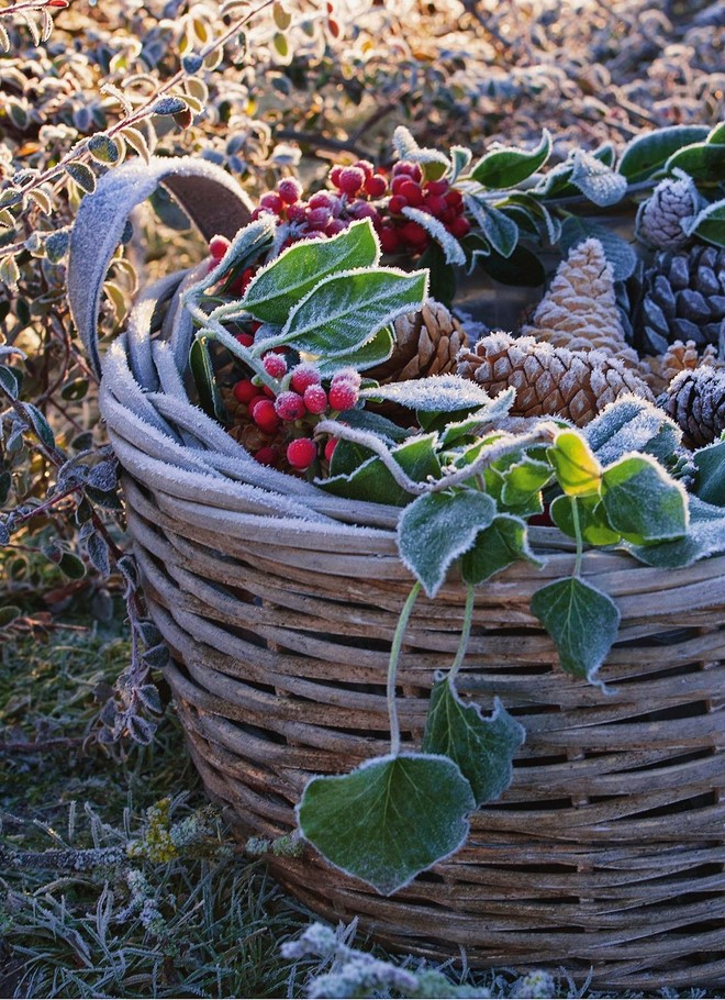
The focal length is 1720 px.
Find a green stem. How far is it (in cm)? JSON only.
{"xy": [393, 666], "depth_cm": 64.1}
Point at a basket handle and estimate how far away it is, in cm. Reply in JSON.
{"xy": [115, 211], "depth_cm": 79.9}
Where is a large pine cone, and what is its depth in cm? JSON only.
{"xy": [548, 377], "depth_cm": 79.5}
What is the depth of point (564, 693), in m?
0.658
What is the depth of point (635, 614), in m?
0.643
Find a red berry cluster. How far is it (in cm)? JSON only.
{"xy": [369, 203], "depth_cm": 90.4}
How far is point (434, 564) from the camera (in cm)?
62.3
